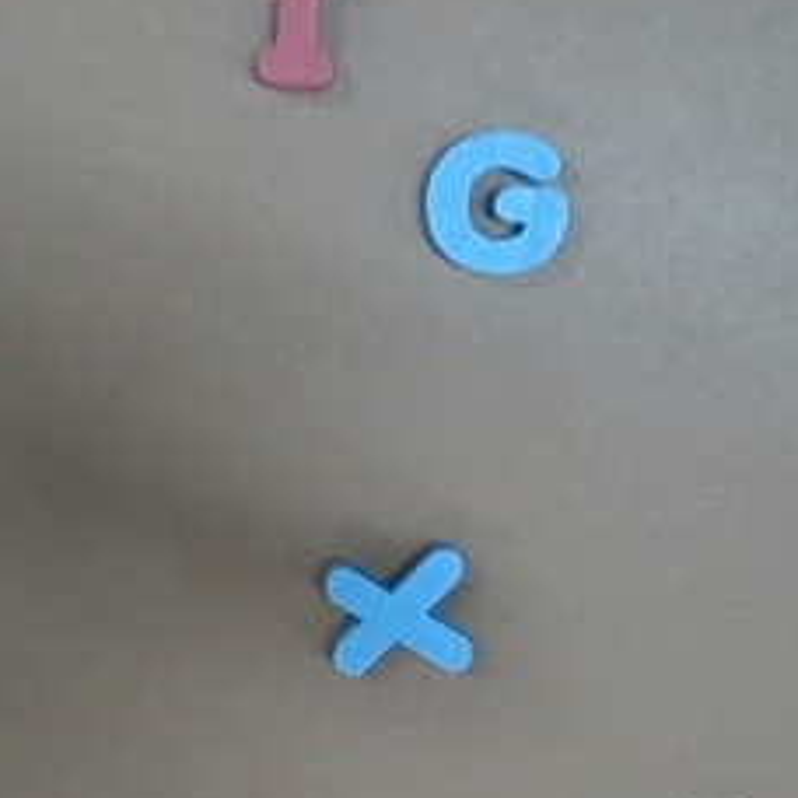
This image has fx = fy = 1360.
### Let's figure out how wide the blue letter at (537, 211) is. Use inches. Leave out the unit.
1.2

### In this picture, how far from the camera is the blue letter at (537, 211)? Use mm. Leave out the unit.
298

